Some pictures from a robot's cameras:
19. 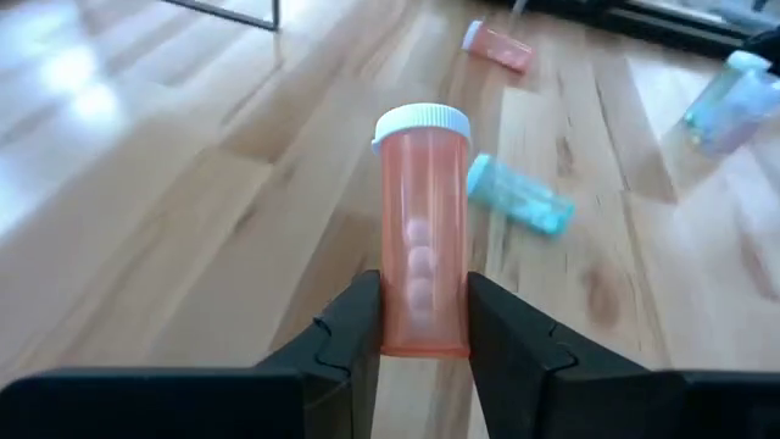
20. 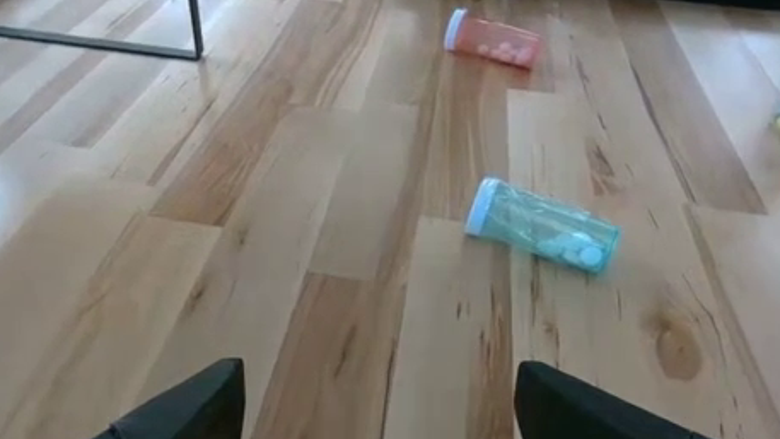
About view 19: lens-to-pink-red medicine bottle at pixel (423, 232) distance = 9.9 centimetres.
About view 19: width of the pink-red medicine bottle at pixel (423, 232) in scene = 2.2 centimetres.
